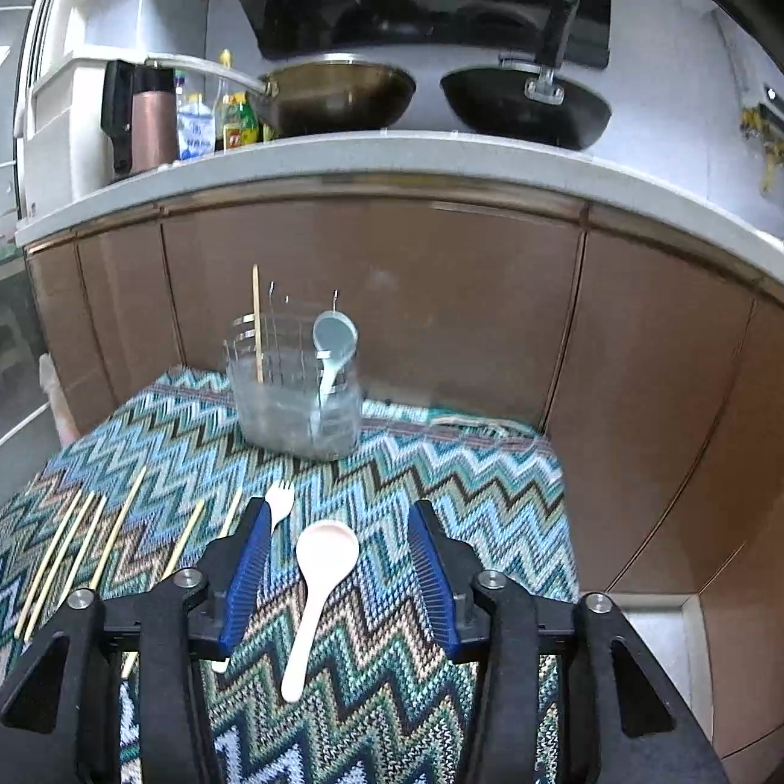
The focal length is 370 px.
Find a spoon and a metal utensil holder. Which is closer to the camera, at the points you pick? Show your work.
Spoon: pixel (326, 551), depth ≈ 28.4 cm
Metal utensil holder: pixel (283, 412), depth ≈ 37.4 cm
Comparison: 28.4 < 37.4
Closer to the camera: spoon
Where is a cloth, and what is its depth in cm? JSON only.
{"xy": [383, 708], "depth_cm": 18.7}
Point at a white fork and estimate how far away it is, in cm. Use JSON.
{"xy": [279, 496], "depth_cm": 35.0}
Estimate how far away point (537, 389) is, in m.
0.422
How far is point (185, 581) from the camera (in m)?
0.073
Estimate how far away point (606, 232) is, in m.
0.291
